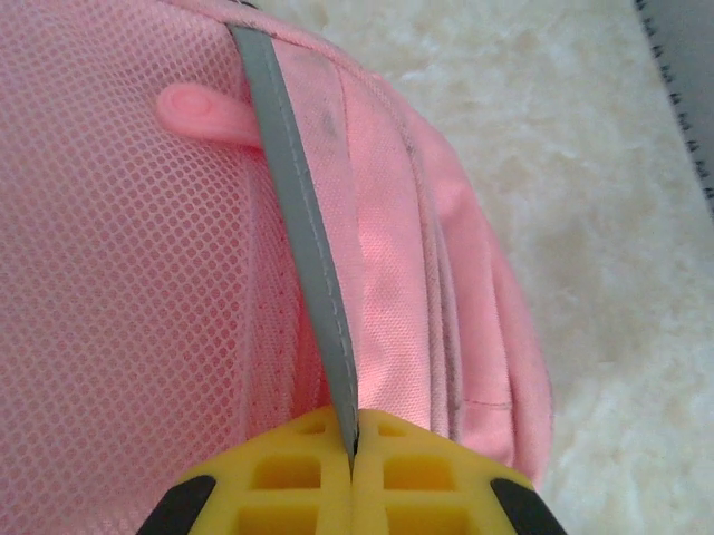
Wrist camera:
**I want the one farther from the camera, point (151, 54) or point (626, 180).**
Point (626, 180).

**What's the z-distance of point (232, 464) from the camera?**
68 mm.

**How much distance separates the camera from point (515, 272)?**
318 mm.

**Point (212, 485) is how far from the camera?**
62 mm.

